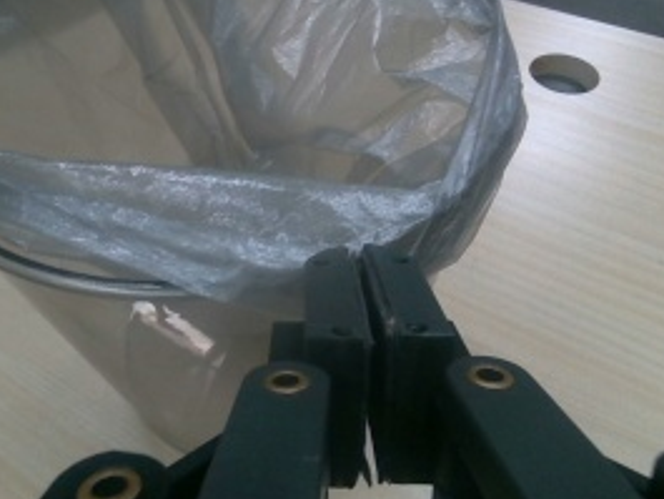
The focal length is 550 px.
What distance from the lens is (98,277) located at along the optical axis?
0.309 ft

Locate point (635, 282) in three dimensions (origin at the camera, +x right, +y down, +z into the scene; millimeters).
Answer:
(162, 17, 298)

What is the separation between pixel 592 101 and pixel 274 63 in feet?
0.978

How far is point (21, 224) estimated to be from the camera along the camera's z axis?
0.088 metres

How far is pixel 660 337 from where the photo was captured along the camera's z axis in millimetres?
278

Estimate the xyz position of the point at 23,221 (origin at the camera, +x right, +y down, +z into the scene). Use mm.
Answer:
(-52, -5, 89)

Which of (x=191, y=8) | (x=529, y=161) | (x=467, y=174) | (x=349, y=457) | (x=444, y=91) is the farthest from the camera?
(x=529, y=161)

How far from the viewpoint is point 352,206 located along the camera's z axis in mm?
106

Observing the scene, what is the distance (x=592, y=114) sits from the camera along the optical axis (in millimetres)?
385

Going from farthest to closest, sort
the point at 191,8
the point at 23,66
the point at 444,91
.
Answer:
the point at 191,8 > the point at 23,66 > the point at 444,91

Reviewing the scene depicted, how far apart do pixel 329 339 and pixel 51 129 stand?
13.9cm

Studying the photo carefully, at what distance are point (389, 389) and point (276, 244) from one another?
0.115 ft

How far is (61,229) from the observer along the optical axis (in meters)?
0.090

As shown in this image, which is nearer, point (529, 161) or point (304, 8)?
point (304, 8)

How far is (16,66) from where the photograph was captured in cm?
15.6

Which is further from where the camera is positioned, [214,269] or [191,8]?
[191,8]

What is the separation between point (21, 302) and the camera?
0.281 metres

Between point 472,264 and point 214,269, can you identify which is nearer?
point 214,269

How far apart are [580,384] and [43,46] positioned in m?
0.261

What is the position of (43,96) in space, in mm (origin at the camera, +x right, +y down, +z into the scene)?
(-90, -48, 165)

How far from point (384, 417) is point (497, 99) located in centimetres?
8.4

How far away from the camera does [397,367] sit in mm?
77
